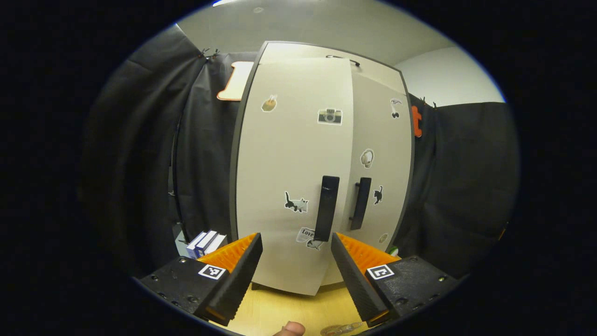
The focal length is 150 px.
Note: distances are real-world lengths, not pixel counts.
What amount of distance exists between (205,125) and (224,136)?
0.416ft

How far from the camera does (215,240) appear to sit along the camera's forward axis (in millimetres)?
465

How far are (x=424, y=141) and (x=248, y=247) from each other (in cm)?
108.2

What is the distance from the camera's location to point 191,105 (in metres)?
0.54

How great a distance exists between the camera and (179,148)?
0.54 meters

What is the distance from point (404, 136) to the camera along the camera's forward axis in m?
0.33

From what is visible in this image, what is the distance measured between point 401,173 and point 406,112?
0.705ft

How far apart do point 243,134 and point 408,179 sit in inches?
17.91

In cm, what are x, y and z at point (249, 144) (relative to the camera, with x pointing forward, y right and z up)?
(31.0, -10.7, 6.4)

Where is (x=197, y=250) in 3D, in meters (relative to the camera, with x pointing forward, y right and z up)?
(0.360, -0.351, -0.320)

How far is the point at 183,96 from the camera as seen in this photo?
1.569ft

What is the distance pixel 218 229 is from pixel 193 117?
0.67 m

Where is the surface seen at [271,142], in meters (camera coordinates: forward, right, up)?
(0.293, -0.055, 0.065)

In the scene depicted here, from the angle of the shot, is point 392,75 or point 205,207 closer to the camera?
point 392,75

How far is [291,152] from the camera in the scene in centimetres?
27.8

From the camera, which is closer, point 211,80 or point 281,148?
point 281,148

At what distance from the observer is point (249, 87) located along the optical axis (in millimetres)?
316

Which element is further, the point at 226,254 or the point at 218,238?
the point at 218,238

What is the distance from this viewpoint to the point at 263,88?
301mm

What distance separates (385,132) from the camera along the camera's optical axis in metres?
0.32

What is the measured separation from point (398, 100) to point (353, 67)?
0.18m

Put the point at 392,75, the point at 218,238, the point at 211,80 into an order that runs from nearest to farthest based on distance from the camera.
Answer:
the point at 392,75 < the point at 218,238 < the point at 211,80

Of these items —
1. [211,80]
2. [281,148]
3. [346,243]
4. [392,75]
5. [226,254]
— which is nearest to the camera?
[226,254]
